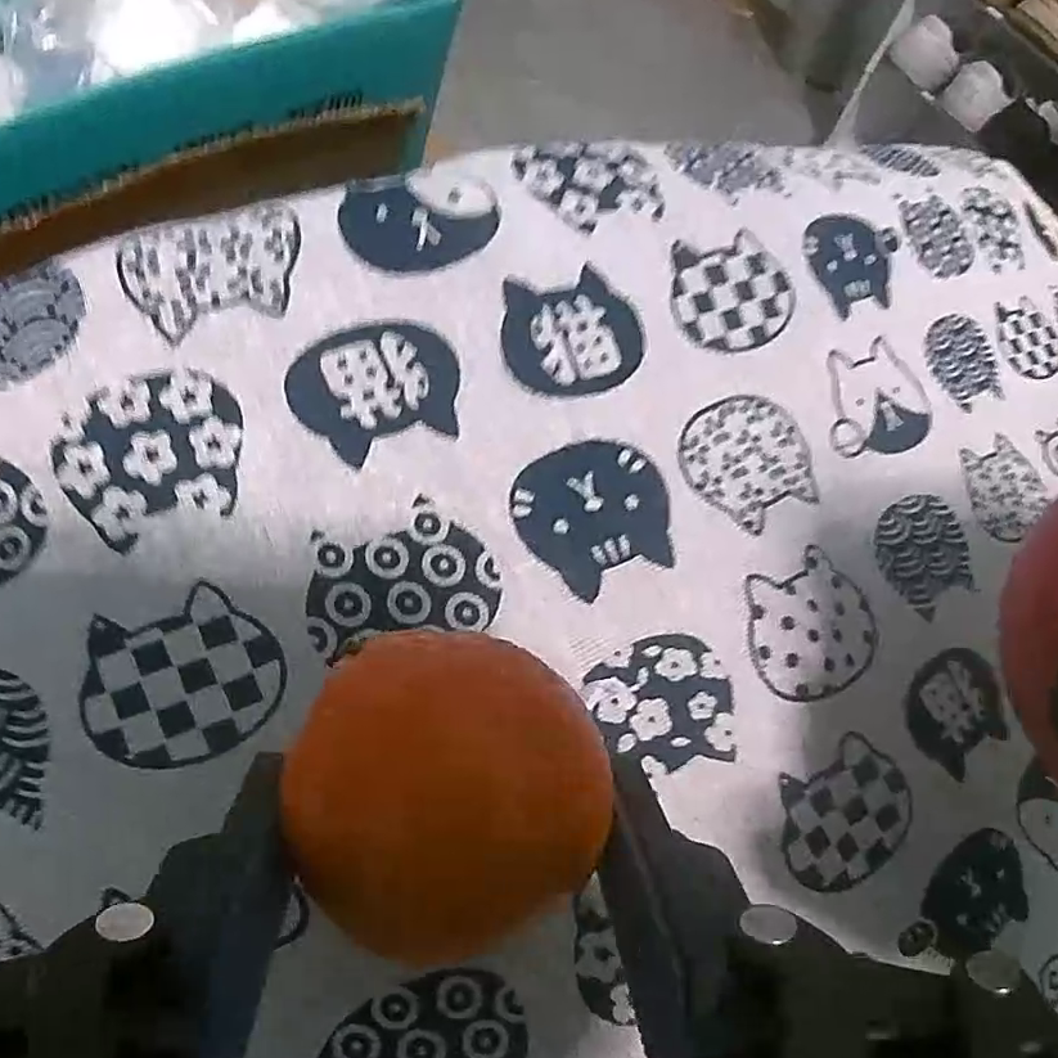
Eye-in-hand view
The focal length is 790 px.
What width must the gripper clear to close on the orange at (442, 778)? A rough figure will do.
43 mm
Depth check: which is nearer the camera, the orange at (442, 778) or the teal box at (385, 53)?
the orange
